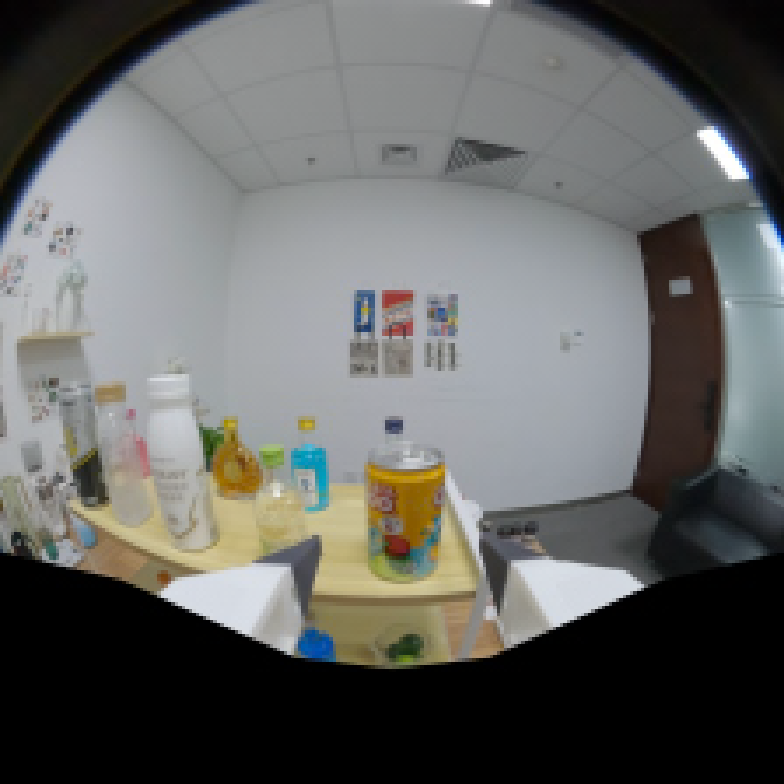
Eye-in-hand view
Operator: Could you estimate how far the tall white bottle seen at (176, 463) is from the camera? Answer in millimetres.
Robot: 186 millimetres from the camera.
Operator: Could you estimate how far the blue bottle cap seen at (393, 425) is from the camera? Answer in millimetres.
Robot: 300 millimetres from the camera.
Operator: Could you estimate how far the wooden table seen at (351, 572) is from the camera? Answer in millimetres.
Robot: 205 millimetres from the camera.
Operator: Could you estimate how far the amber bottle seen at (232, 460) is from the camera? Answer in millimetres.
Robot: 301 millimetres from the camera.
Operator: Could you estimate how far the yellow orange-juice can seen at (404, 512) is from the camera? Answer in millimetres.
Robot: 183 millimetres from the camera.
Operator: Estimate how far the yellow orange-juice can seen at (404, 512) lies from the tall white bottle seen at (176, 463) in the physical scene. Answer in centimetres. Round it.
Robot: 17 centimetres
